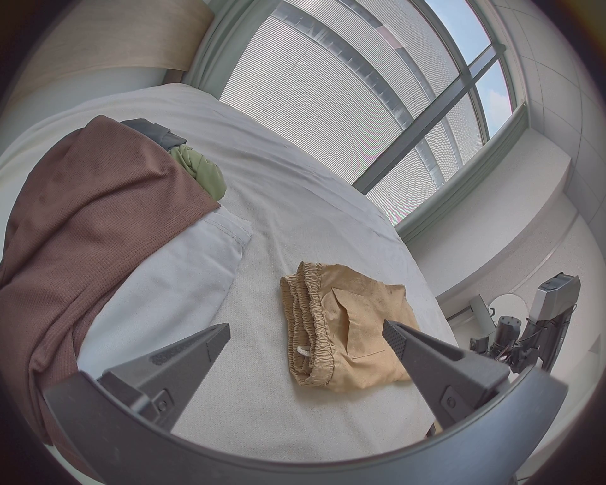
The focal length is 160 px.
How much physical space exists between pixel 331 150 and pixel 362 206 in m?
0.586

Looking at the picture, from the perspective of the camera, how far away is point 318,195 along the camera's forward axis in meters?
0.583

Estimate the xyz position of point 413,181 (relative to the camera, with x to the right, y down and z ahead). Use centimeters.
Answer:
(109.9, -62.2, 138.4)

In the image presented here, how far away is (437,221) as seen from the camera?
1.657 meters

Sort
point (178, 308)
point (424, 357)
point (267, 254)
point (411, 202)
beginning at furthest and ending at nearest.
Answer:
1. point (411, 202)
2. point (267, 254)
3. point (178, 308)
4. point (424, 357)

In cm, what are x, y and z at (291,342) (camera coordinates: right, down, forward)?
(-1.5, 12.7, 18.9)

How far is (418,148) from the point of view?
1.149m

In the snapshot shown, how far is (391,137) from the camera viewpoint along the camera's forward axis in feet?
3.823

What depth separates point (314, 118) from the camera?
1.001m

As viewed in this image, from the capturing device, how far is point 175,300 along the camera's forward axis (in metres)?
0.122

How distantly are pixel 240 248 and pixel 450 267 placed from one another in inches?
85.65

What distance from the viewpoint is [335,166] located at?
1317 mm

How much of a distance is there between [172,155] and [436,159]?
6.433 feet

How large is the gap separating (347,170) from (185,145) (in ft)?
4.514

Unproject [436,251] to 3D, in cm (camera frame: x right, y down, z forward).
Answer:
(160.4, 9.6, 163.5)

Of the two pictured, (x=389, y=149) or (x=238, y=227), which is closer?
(x=238, y=227)

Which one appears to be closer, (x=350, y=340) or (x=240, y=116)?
(x=350, y=340)

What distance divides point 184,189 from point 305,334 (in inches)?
9.58

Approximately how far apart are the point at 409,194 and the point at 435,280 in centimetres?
103.8

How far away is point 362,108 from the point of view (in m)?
0.967

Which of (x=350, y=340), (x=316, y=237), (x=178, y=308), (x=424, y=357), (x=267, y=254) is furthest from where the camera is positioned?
(x=316, y=237)

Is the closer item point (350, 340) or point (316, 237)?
point (350, 340)

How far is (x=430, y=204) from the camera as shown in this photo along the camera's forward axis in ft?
4.893
